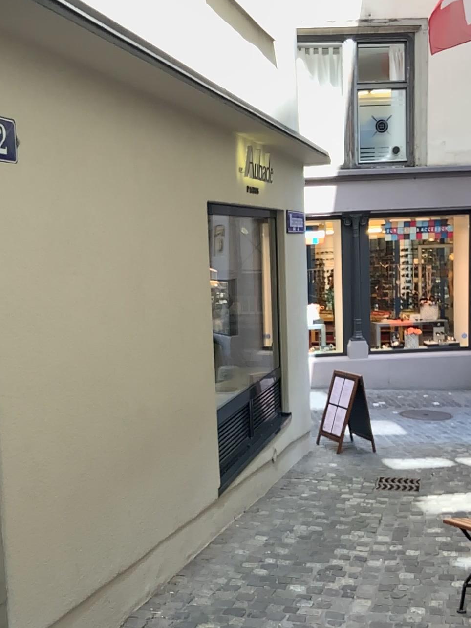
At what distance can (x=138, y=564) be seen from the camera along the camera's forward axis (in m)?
3.94

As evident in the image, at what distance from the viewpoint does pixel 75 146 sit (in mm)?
3346

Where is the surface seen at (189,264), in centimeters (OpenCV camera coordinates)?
(-27, -29, 465)

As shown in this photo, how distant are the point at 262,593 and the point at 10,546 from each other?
5.69 ft

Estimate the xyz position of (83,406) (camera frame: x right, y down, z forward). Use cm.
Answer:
(-65, 40, 336)

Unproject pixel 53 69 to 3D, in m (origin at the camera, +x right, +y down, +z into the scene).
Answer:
(-0.72, -0.96, 3.18)

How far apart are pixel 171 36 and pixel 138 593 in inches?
118

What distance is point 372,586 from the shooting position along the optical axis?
13.6 feet

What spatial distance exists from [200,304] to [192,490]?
1.13 m

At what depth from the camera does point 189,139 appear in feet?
15.7

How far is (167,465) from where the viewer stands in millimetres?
4340

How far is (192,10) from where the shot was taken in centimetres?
488

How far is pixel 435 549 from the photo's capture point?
471 centimetres

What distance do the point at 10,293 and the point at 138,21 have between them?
186 centimetres

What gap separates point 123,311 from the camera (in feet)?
12.3

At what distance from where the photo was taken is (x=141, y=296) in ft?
13.0
